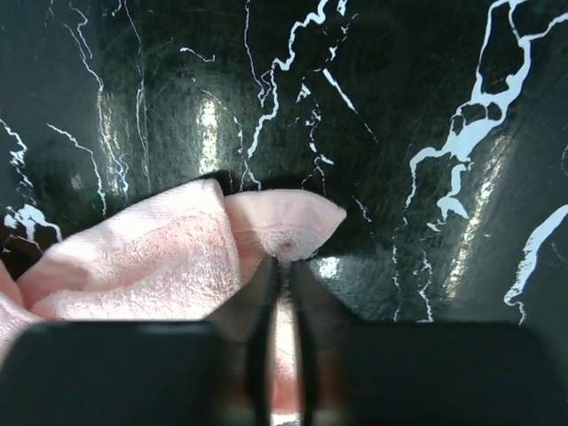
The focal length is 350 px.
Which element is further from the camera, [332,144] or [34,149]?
[34,149]

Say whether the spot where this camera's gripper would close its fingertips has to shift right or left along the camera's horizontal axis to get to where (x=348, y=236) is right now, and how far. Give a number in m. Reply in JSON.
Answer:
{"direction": "right", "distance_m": 0.027}

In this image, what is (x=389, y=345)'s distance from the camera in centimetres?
3.3

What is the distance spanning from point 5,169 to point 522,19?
0.212 m

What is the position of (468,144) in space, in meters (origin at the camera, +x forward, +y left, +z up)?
(0.123, -0.064, 0.026)

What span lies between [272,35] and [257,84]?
0.017 meters

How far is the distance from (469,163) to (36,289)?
0.197 meters

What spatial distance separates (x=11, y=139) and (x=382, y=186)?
16.0cm

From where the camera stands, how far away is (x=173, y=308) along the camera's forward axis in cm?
14.5

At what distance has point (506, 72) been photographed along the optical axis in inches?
4.41

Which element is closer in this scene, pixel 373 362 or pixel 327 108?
pixel 373 362

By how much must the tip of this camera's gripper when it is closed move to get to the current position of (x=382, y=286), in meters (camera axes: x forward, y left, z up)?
(0.004, -0.044, -0.011)

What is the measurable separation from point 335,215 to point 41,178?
5.28 inches

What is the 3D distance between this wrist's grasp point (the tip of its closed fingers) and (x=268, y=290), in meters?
0.047

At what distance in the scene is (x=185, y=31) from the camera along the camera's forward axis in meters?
0.122

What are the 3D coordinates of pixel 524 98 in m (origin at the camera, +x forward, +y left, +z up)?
(0.114, -0.079, 0.040)

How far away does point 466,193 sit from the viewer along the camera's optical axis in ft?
0.428

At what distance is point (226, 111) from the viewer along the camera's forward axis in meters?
0.131

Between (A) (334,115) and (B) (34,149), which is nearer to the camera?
(A) (334,115)

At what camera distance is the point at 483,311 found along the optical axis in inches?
5.95

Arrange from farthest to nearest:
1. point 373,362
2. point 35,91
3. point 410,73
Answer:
point 35,91 → point 410,73 → point 373,362

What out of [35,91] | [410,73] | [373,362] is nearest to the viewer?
[373,362]

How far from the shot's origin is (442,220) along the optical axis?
0.137m

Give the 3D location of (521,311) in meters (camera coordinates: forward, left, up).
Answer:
(0.148, -0.101, -0.041)

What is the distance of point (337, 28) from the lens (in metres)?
0.114

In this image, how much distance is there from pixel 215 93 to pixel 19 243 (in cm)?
13.4

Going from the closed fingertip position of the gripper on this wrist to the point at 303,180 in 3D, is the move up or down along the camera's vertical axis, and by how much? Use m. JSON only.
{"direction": "up", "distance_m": 0.034}
